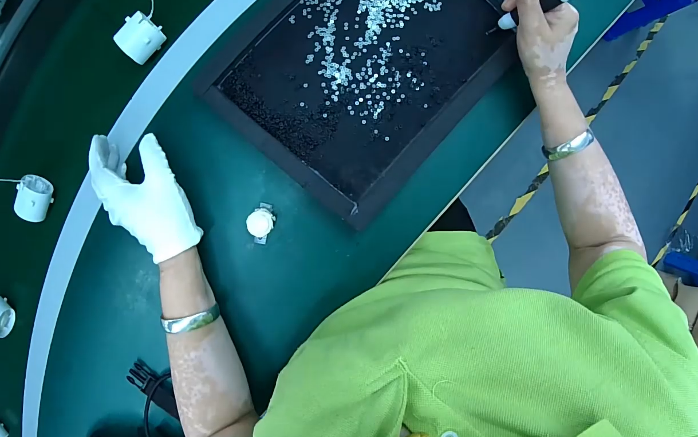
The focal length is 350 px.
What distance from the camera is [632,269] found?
23.2cm

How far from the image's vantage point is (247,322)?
0.357m

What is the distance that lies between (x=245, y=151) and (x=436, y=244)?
273 mm

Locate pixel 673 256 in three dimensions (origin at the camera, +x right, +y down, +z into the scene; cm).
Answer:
(168.8, 13.2, 125.9)

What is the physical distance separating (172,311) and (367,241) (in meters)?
0.206

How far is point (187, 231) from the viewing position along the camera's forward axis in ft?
0.955

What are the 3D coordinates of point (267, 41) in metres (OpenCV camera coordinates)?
(-0.083, -0.173, 0.307)

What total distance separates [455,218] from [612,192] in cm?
25.4

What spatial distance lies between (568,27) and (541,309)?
0.254 m

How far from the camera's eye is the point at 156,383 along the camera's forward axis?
1.141 feet

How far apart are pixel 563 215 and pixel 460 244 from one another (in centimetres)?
16.3

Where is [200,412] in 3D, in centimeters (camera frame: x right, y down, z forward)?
(-15.3, 18.0, 28.5)

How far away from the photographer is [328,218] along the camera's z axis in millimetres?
344

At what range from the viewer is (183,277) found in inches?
11.54

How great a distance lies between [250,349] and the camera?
1.181 ft

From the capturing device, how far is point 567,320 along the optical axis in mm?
196

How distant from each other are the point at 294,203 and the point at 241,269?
0.087 metres

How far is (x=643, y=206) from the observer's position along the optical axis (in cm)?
118.5
